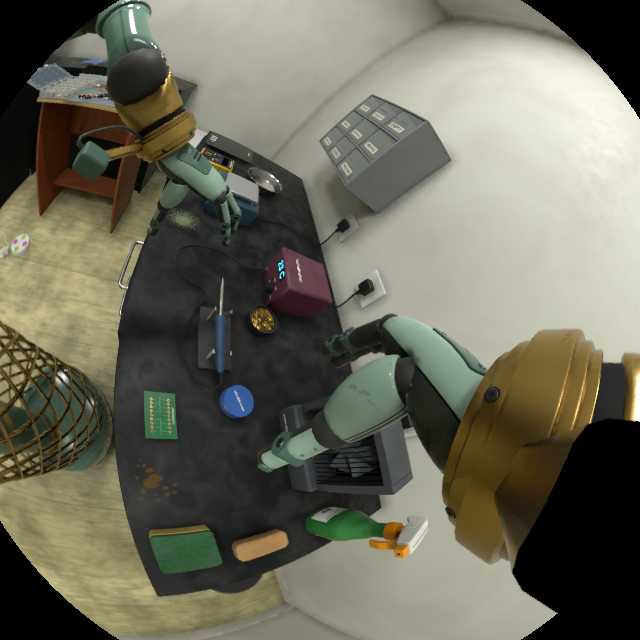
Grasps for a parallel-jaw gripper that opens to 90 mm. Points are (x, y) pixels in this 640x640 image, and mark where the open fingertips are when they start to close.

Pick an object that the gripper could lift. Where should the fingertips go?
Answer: [[251, 522], [269, 555]]

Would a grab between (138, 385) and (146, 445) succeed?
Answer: No

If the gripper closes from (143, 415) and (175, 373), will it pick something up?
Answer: No

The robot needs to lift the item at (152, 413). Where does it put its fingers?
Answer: [[134, 411], [186, 417]]

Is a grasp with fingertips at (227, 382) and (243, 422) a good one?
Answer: Yes

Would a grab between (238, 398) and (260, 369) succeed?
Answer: No

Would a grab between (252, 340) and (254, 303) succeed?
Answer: No

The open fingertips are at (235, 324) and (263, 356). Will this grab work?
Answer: No

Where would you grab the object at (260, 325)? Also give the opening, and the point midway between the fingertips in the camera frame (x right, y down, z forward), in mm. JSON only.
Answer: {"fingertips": [[246, 307], [272, 337]], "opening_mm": 84, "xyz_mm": [-127, 6, 468]}

